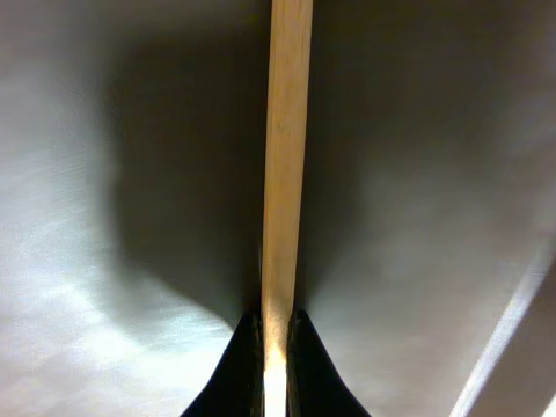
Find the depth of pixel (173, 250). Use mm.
86 mm
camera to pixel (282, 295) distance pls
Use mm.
89 mm
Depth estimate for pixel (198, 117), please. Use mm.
75 mm
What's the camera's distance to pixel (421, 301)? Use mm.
101 mm
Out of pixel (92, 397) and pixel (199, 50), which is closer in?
Pixel (199, 50)
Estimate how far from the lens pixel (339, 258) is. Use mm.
92 mm
